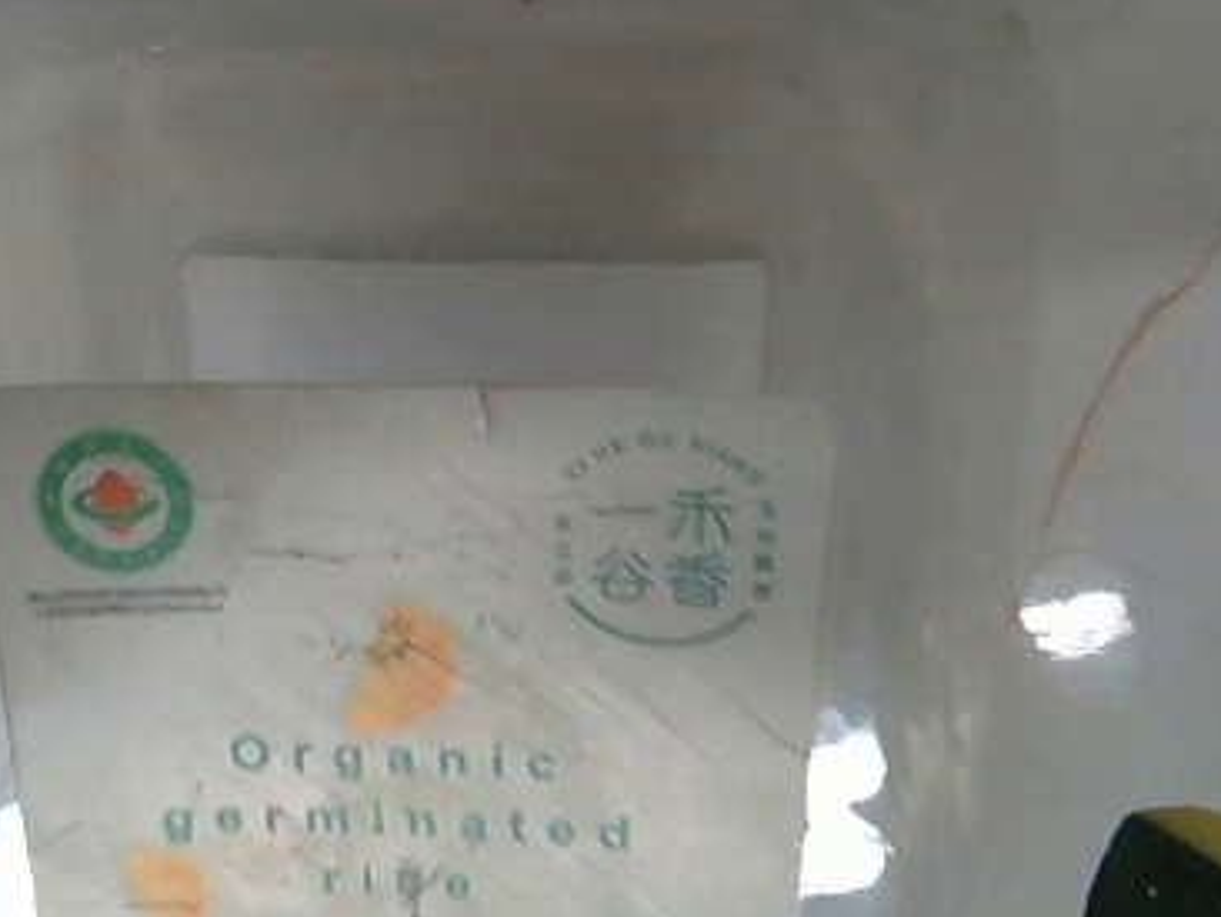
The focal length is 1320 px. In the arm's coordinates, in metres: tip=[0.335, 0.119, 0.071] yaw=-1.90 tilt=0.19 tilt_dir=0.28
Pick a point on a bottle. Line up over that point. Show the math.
Bottle: pixel (472, 108)
Spot straight below the gripper: (502, 530)
Gap right in the image: about -0.004 m
Gap up in the image: about 0.047 m
Image right, in the arm's axes = (cos(yaw), sin(yaw)) = (cos(-1.90), sin(-1.90)) = (-0.323, -0.946)
Image up, in the arm's axes = (-sin(yaw), cos(yaw)) = (0.946, -0.323)
Move = gap right * image right + gap up * image up = -0.004 * (-0.323, -0.946) + 0.047 * (0.946, -0.323) = (0.046, -0.011) m
New position = tip + move = (0.335, 0.119) + (0.046, -0.011) = (0.381, 0.108) m
Distance to move = sqrt(0.046^2 + (-0.011)^2) = 0.047 m
Lined up before moving (within 0.02 m)? 0.047 >= 0.02, so no
